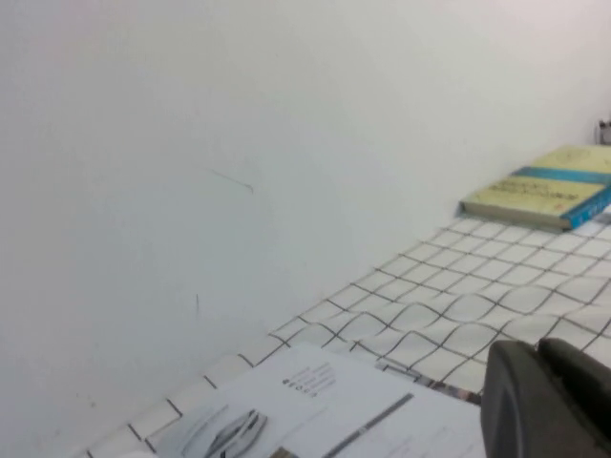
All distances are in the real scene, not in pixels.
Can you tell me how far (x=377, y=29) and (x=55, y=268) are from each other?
1.506ft

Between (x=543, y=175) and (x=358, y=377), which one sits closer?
(x=358, y=377)

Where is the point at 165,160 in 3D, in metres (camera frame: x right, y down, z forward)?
(-0.138, -0.077, 0.583)

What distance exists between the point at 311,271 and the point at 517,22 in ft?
1.60

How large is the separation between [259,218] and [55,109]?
0.805ft

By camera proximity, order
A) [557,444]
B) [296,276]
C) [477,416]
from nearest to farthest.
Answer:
[557,444] → [477,416] → [296,276]

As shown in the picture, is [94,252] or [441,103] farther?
[441,103]

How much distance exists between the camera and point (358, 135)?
72.7cm

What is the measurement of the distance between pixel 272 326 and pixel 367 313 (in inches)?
4.63

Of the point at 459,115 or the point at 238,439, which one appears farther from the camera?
the point at 459,115

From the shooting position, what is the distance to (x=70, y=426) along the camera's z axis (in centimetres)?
58.6

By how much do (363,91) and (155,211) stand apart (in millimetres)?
301

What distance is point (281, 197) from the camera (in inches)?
26.69

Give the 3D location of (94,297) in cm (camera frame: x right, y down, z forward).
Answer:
(-20.5, 6.0, 57.1)

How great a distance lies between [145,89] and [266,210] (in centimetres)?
19.3

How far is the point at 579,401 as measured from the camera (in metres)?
0.09

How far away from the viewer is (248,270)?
0.67 meters

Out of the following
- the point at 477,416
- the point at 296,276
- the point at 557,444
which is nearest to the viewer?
the point at 557,444

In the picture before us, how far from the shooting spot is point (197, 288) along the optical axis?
2.093ft

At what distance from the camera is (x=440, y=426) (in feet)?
1.60

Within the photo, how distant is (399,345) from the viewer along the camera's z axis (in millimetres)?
616

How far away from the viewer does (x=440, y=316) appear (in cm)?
65.3

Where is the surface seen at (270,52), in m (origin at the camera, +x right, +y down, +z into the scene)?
(-0.034, -0.200, 0.627)
